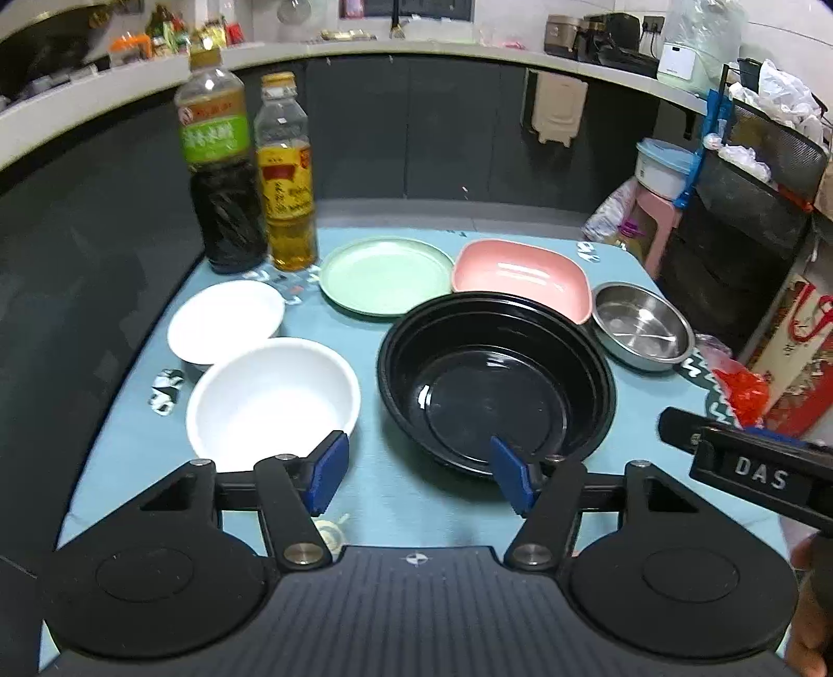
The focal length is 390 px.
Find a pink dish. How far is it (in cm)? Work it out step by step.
Pixel: (521, 276)
Opposite edges: (456, 258), (592, 294)
Size in pixels = sqrt((592 - 456)**2 + (294 - 258)**2) = 141 px
True size ~ 14.7 cm
Distance = focal length * true size / size in pixels = 390 * 14.7 / 141 = 40.7 cm
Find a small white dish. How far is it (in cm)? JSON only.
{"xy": [227, 321], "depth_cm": 33.6}
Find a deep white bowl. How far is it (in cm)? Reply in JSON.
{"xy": [271, 401], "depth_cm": 28.2}
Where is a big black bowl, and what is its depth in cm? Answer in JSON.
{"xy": [495, 380], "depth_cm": 31.7}
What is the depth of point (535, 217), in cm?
164.3
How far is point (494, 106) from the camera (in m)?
1.28
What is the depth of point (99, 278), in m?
0.36
